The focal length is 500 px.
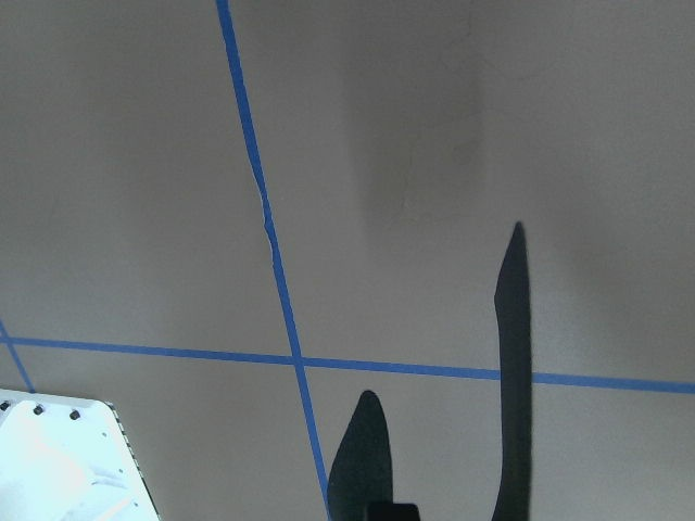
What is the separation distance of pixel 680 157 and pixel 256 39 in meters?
0.299

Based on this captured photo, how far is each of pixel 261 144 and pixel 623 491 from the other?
430mm

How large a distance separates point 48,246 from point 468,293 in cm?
42.8

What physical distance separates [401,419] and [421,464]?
0.056 meters

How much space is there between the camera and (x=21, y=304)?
1.884 ft

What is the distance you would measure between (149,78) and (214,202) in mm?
111

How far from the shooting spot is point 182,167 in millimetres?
432

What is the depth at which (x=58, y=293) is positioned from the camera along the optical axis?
1.799ft

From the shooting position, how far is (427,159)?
1.205ft

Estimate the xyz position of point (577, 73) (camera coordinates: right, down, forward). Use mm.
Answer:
(145, -117, 316)

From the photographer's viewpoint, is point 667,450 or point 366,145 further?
point 667,450

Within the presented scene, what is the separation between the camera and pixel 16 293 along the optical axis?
22.39 inches

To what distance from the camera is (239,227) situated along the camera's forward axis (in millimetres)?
441

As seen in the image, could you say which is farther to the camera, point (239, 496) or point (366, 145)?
point (239, 496)

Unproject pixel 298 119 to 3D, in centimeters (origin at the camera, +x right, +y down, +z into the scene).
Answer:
(-3.8, -10.6, 38.3)

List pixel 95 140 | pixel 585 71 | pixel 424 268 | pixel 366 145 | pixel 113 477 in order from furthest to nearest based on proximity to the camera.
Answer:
pixel 113 477 → pixel 95 140 → pixel 424 268 → pixel 366 145 → pixel 585 71

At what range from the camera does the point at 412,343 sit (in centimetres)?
43.9

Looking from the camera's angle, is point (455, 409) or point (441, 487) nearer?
point (455, 409)

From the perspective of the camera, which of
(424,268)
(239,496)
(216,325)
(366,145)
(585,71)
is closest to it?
(585,71)

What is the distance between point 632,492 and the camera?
0.434 m

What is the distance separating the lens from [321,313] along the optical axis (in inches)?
17.86

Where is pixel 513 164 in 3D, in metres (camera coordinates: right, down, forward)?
(0.116, -0.066, 0.352)

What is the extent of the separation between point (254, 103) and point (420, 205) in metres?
0.151
